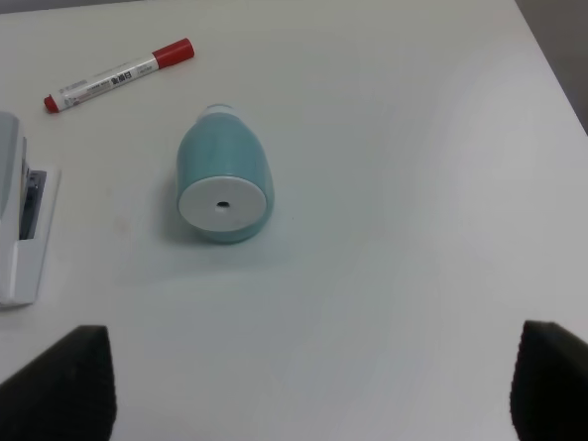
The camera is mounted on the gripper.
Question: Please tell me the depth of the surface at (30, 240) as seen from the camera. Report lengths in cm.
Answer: 43.3 centimeters

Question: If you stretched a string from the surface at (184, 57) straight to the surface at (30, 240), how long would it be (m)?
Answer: 0.251 meters

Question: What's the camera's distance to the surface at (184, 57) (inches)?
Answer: 23.4 inches

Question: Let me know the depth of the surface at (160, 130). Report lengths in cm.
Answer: 53.7 centimeters

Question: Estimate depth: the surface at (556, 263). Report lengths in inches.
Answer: 16.8 inches

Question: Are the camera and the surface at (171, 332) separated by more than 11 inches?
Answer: yes

